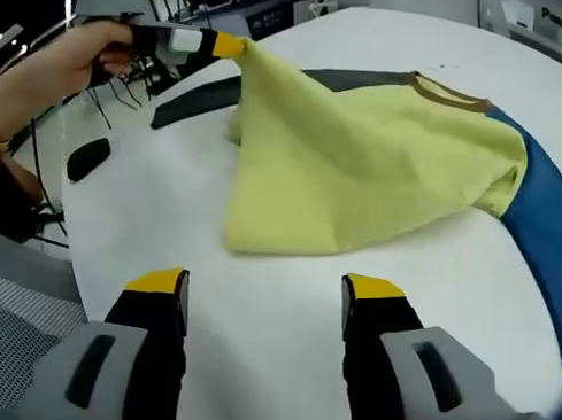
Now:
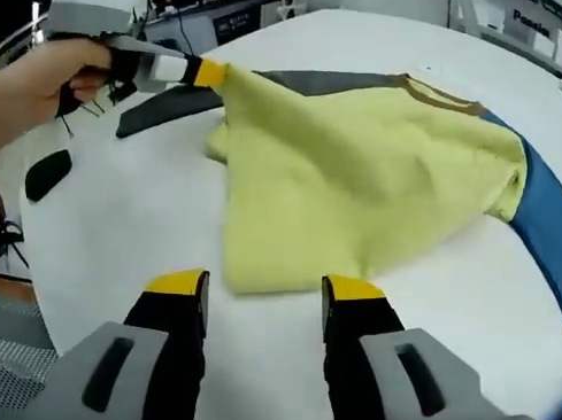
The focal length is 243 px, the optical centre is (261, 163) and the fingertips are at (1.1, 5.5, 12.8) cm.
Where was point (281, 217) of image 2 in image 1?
[280, 194]
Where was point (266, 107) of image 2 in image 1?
[278, 86]
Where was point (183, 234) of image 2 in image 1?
[198, 206]
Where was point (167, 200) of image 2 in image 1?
[189, 178]
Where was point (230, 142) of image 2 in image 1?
[243, 120]
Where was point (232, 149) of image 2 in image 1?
[244, 127]
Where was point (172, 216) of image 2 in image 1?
[192, 191]
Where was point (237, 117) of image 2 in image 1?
[251, 95]
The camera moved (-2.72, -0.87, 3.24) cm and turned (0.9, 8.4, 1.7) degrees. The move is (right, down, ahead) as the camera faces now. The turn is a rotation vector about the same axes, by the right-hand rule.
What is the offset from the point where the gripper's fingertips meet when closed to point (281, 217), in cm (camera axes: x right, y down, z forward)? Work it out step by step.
Match in image 1: (280, 194)
Lens distortion: small
With the camera's turn undone = (280, 194) rotated by (-0.9, -8.4, -1.7) degrees = (245, 198)
Shift in x = 245 - 281 = -36 px
Pixels from centre = 245 - 261 = -16 px
Depth = (focal length · move right - pixels from centre · move ahead) / shift = (243 · (-2.72) - (-16) · 3.24) / (-36) = (-660.96 - (-51.84)) / (-36) = -609.12 / (-36) = 16.9 cm
Right of the camera = (x - centre x) · depth / focal length = (281 - 261) · 16.9 / 243 = 1.4 cm
Down from the camera = (y - centre y) · depth / focal length = (217 - 163) · 16.9 / 243 = 3.8 cm
From the fingertips = (right, down, depth) - fingertips = (1.4, 3.8, 16.9) - (1.1, 5.5, 12.8) = (0.3, -1.7, 4.1) cm
Between the fingers? no
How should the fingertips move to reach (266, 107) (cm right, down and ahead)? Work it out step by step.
Match in image 1: (278, 86)
Lens distortion: small
With the camera's turn undone = (278, 86) rotated by (-0.9, -8.4, -1.7) degrees = (240, 90)
Shift in x = 240 - 266 = -26 px
Pixels from centre = 240 - 261 = -21 px
Depth = (focal length · move right - pixels from centre · move ahead) / shift = (243 · (-2.72) - (-21) · 3.24) / (-26) = (-660.96 - (-68.04)) / (-26) = -592.92 / (-26) = 22.8 cm
Right of the camera = (x - centre x) · depth / focal length = (266 - 261) · 22.8 / 243 = 0.5 cm
Down from the camera = (y - centre y) · depth / focal length = (107 - 163) · 22.8 / 243 = -5.3 cm
From the fingertips = (right, down, depth) - fingertips = (0.5, -5.3, 22.8) - (1.1, 5.5, 12.8) = (-0.6, -10.8, 10.0) cm
Between the fingers? no
